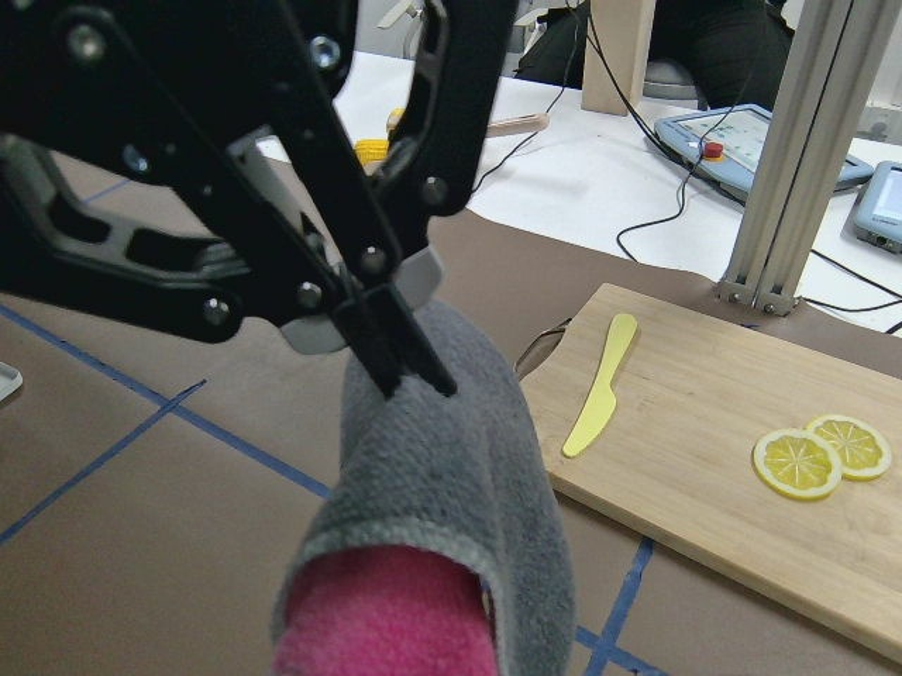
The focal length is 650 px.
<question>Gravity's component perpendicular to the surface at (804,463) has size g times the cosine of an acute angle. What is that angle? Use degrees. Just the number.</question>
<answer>7</answer>
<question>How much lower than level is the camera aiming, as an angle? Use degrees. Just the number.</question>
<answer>41</answer>
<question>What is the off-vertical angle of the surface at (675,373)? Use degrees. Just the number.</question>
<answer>90</answer>
